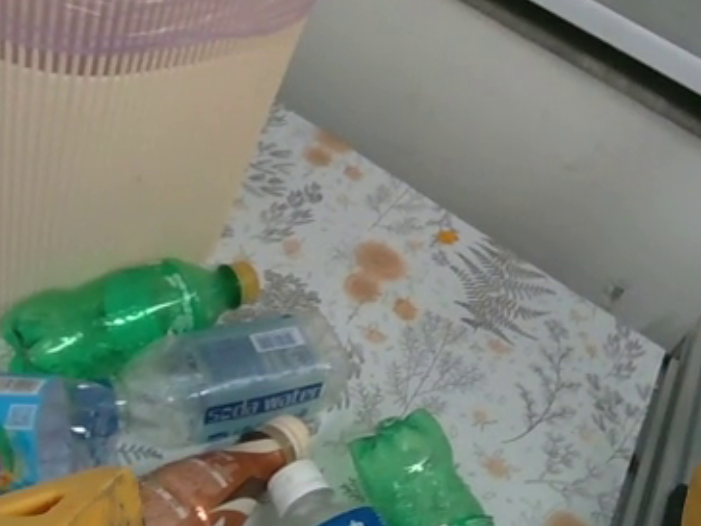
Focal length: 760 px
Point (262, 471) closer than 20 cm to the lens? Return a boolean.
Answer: false
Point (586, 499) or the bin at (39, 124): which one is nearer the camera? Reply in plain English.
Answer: Looking at point (586, 499) and the bin at (39, 124), the camera sits closer to the bin at (39, 124).
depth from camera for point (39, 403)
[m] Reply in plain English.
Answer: Point (39, 403) lies at roughly 0.372 m from the camera.
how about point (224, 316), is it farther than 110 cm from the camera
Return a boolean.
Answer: false
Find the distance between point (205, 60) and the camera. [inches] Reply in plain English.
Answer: From the lens, point (205, 60) is about 15.6 in away.
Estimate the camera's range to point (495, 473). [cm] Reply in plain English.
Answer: The distance from the camera to point (495, 473) is 52.6 cm.
